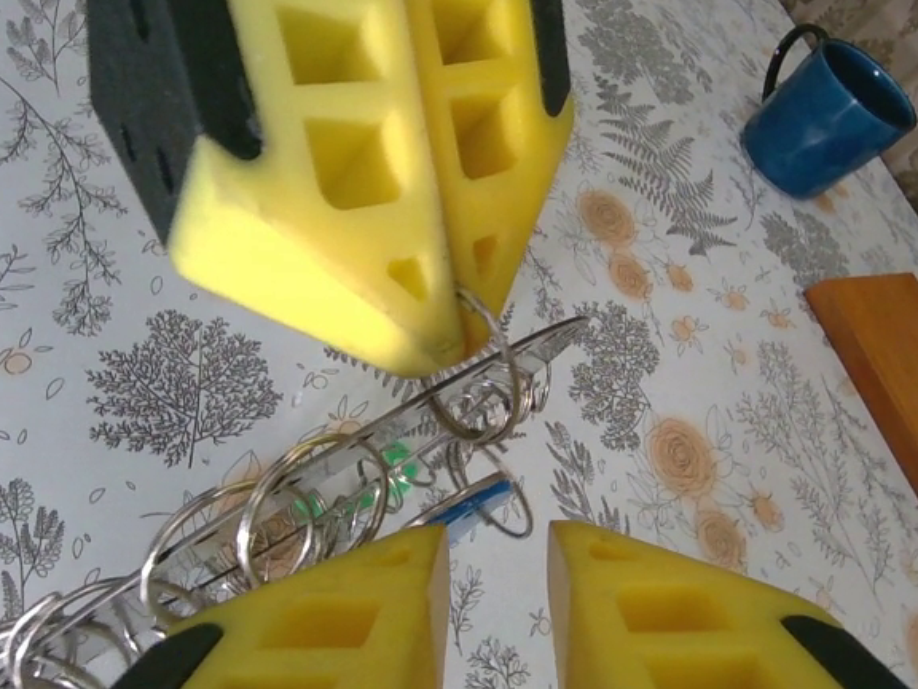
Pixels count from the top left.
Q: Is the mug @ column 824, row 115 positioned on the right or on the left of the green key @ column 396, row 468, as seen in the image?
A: right
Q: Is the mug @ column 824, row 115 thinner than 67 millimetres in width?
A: No.
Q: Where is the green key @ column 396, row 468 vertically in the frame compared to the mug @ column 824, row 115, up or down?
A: down
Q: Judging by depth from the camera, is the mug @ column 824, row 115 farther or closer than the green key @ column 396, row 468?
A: farther
